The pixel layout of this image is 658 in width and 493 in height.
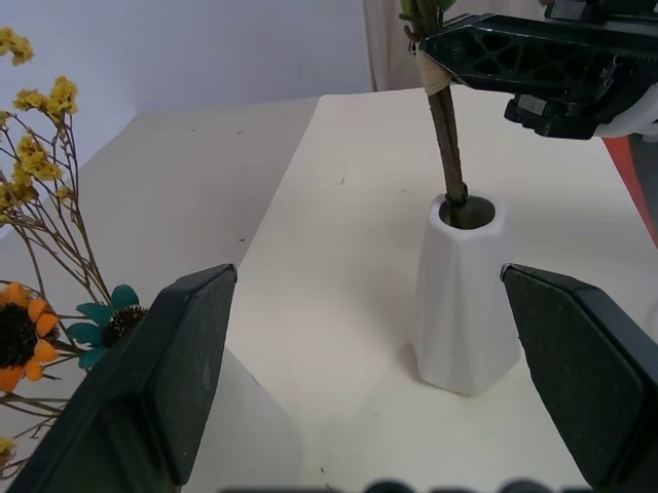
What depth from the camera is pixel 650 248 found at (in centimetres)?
35.8

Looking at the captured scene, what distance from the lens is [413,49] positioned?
0.17m

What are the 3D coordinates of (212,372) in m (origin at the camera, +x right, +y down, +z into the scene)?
(-0.024, 0.026, 0.083)

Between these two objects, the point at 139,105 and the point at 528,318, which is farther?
the point at 139,105

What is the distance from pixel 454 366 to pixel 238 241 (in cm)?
30.2

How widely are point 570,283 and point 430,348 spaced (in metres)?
0.21

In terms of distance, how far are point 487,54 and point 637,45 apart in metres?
0.06

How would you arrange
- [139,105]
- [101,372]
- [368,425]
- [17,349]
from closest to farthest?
[101,372] → [17,349] → [368,425] → [139,105]

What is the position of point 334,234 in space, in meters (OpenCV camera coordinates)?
(0.007, -0.014, 0.461)

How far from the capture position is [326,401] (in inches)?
12.57

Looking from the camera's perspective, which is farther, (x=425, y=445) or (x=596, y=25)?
(x=425, y=445)

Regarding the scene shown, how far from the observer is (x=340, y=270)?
0.42m

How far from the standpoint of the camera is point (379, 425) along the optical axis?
29.7 centimetres

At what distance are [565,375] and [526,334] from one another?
16 millimetres

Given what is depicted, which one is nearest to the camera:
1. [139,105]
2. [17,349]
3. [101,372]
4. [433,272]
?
[101,372]

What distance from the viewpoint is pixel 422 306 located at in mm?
263

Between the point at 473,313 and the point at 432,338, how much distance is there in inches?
1.44

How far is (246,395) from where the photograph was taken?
0.765ft

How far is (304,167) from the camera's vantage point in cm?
58.0

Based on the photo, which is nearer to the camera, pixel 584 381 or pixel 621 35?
pixel 584 381

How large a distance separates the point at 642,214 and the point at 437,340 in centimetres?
28.9

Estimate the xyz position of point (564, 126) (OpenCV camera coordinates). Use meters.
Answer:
(0.112, -0.057, 0.189)

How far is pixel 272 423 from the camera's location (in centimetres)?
26.0
